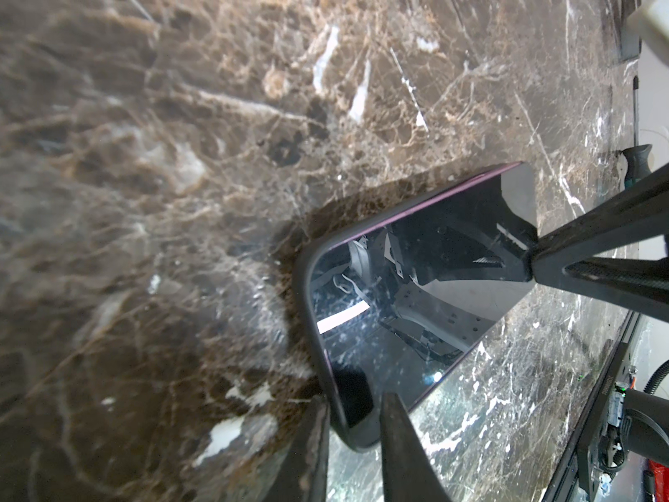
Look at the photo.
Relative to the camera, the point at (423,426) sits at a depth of 13.1 cm.
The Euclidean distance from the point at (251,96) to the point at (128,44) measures 2.8 cm.
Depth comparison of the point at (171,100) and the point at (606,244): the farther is the point at (606,244).
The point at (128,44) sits 6.8 cm from the camera.
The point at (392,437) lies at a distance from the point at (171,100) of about 9.7 cm.
